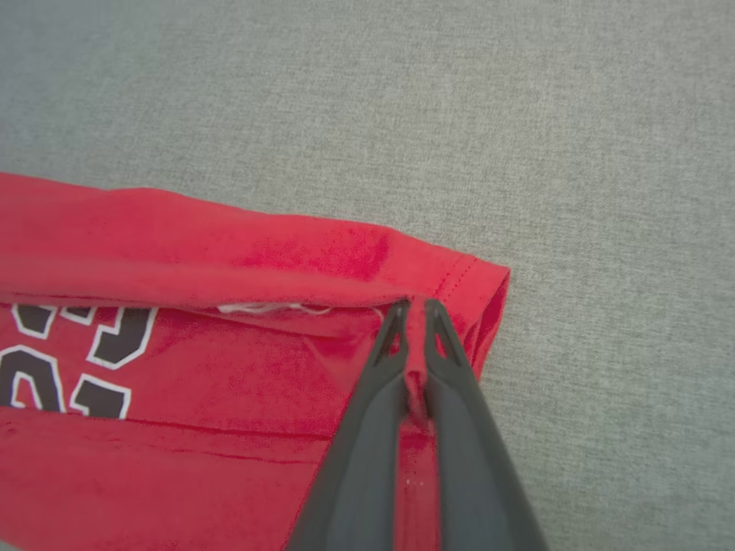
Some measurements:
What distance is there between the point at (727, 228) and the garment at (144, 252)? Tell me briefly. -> Around 23.6 cm.
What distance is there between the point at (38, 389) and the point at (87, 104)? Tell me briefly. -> Around 15.4 cm.
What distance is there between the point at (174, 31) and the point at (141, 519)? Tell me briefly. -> Around 24.8 cm.
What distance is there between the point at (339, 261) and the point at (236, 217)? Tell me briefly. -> Around 4.9 cm.
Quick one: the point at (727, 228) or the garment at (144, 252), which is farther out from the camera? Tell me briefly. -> The garment at (144, 252) is deeper.
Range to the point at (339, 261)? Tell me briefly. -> Roughly 14.6 cm.
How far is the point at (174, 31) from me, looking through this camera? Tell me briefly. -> Approximately 22.5 cm.
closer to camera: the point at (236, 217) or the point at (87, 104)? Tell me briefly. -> Closer: the point at (236, 217)
